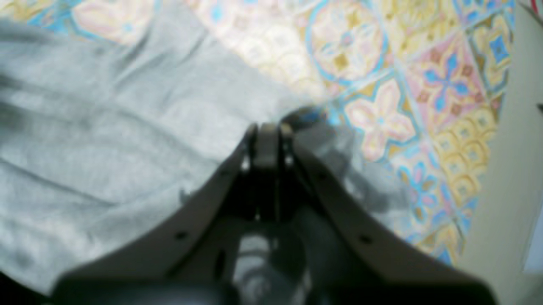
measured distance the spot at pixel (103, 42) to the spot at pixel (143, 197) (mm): 124
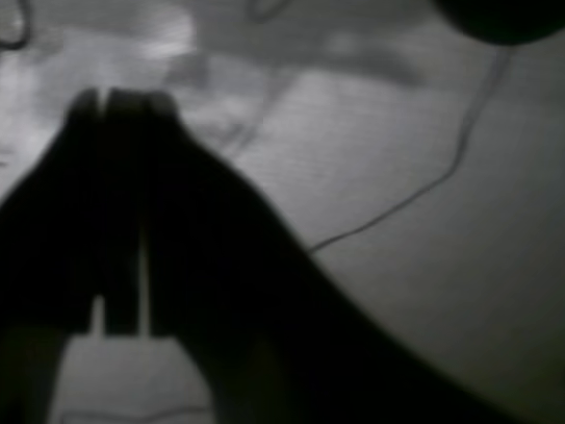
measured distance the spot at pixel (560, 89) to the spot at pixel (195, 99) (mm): 442
